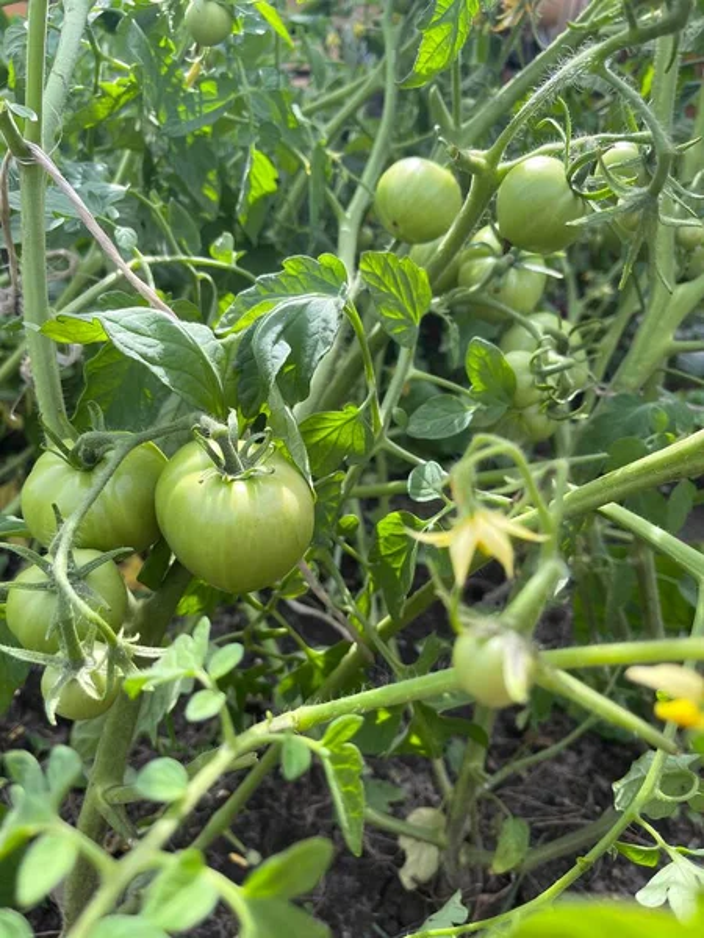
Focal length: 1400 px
How wide does the hand have to open to take the tomato calyx at pixel column 235, row 449? Answer in a sentence. A gripper closing on the tomato calyx at pixel column 235, row 449 needs an opening of about 1.5 in.
Could you estimate how far the yellow tomato flower at pixel column 479, row 538 is from the camera? Answer in a sentence. The yellow tomato flower at pixel column 479, row 538 has a depth from the camera of 17.5 in.
Determine the length of the yellow tomato flower at pixel column 479, row 538. Answer in a sentence. The longest measurement of the yellow tomato flower at pixel column 479, row 538 is around 1.6 in.
Could you tell me the width of the green tomato at pixel column 233, row 519? Answer in a sentence. Measured across, the green tomato at pixel column 233, row 519 comes to 2.7 in.
Depth of the tomato calyx at pixel column 235, row 449 from the viewer? Answer in a sentence. In camera coordinates, the tomato calyx at pixel column 235, row 449 has a depth of 23.8 in.
How far is it from the green tomato at pixel column 233, row 519 over to the yellow tomato flower at pixel column 479, row 538? Answer in a sentence. The yellow tomato flower at pixel column 479, row 538 lies at a distance from the green tomato at pixel column 233, row 519 of about 7.0 in.
